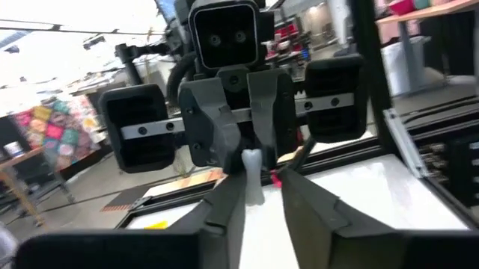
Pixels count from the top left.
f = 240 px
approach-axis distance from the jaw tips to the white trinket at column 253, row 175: 7 mm
